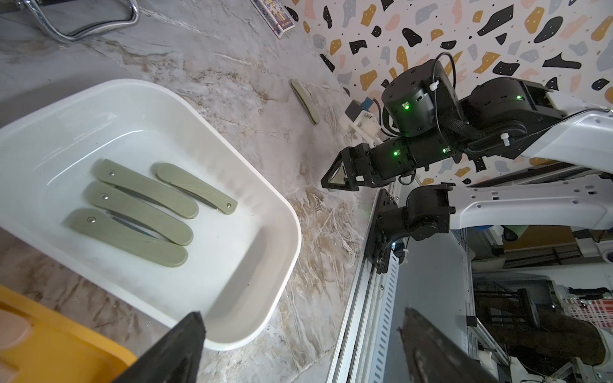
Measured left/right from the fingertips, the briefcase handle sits 25 centimeters to the left.
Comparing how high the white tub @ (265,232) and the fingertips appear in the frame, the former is higher.
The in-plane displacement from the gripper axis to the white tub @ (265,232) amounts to 5 centimeters to the left and 9 centimeters down.
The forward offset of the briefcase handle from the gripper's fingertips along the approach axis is 24 centimeters.
